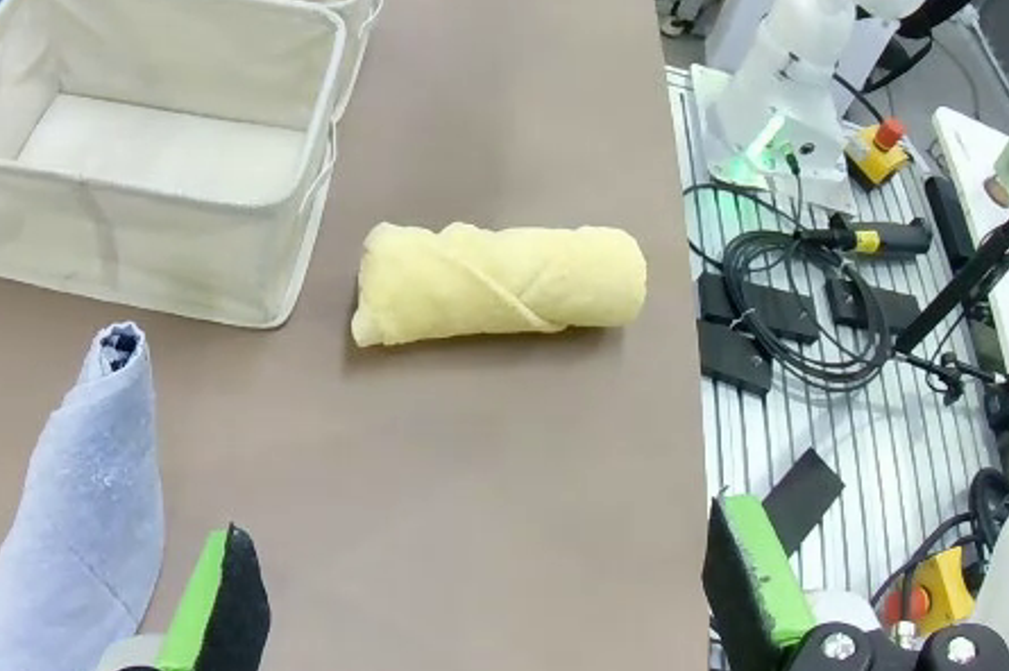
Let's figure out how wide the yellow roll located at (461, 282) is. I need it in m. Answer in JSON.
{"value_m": 0.073}
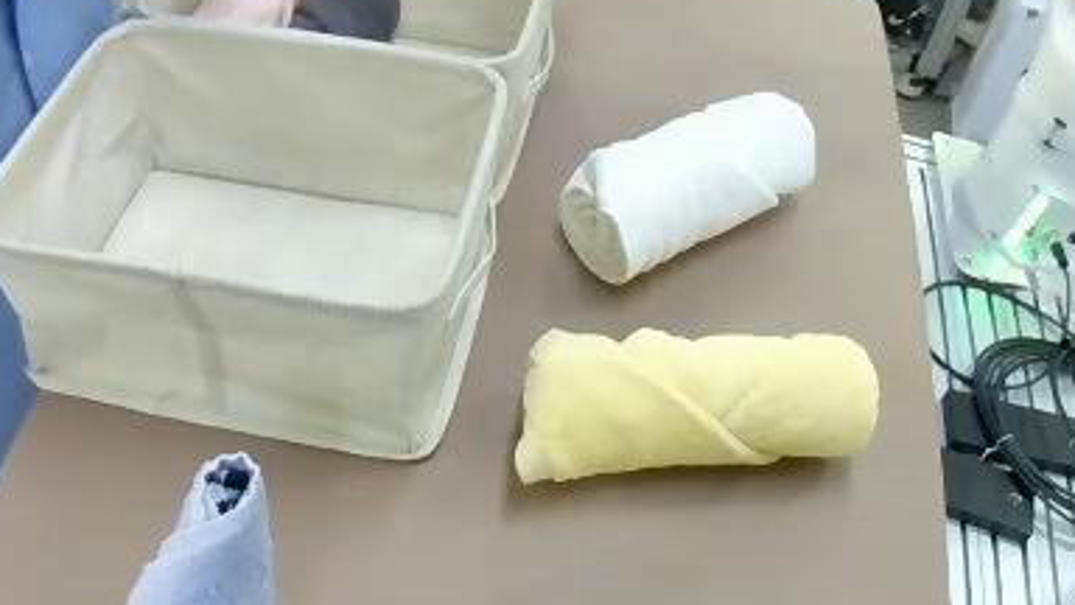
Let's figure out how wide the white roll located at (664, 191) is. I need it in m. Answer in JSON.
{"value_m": 0.085}
